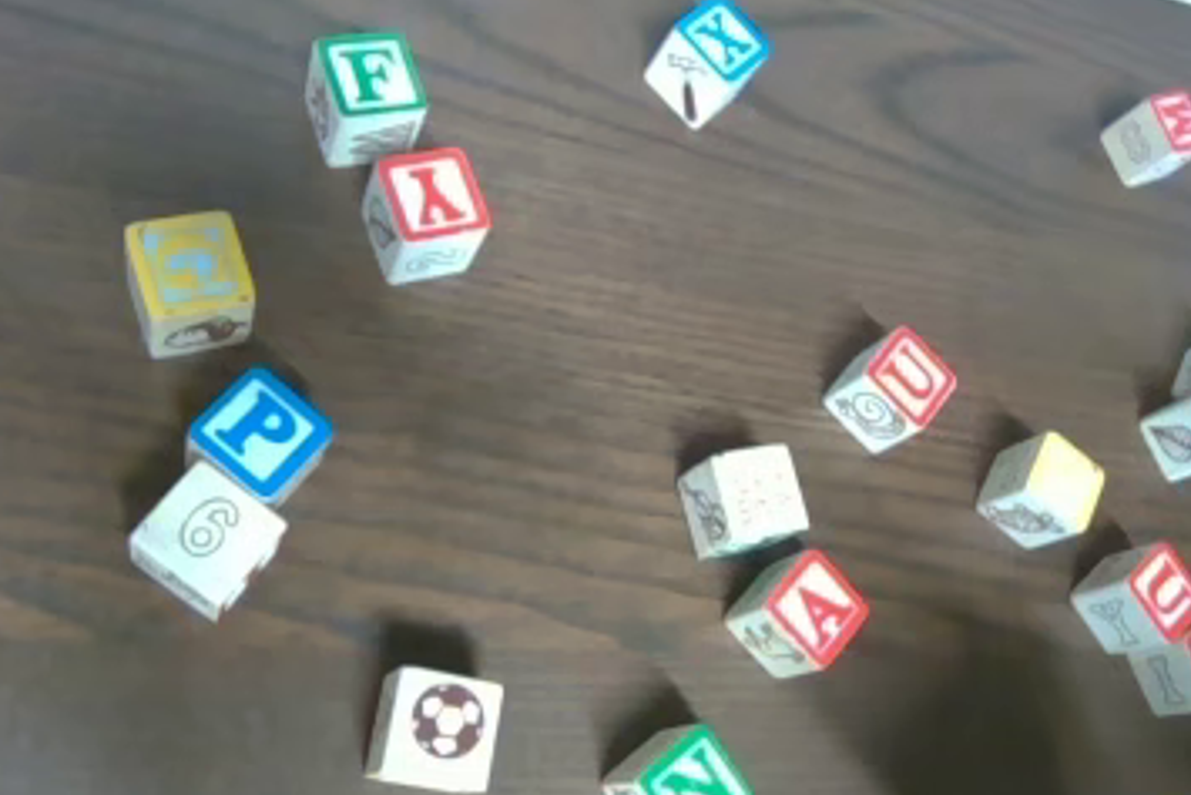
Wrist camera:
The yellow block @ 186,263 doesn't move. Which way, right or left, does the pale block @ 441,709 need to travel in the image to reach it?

left

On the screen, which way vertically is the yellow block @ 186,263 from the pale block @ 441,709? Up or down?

up

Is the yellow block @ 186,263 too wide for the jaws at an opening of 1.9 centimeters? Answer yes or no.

yes

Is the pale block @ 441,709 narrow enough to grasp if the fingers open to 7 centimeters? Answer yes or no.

yes

